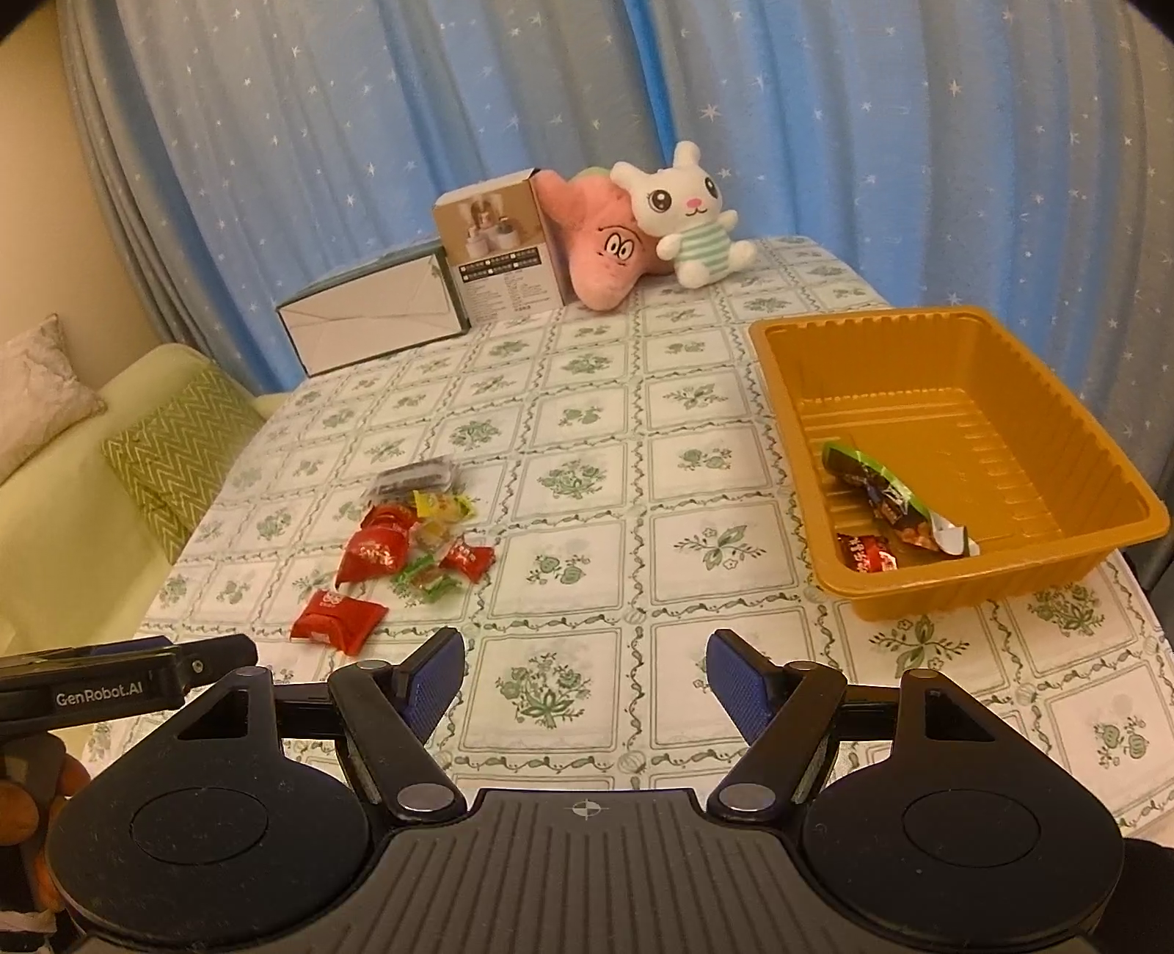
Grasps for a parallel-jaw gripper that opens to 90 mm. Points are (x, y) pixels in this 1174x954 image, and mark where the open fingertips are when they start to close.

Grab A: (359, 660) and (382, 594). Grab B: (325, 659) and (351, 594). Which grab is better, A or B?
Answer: B

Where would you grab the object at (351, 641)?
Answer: [[321, 658], [353, 594]]

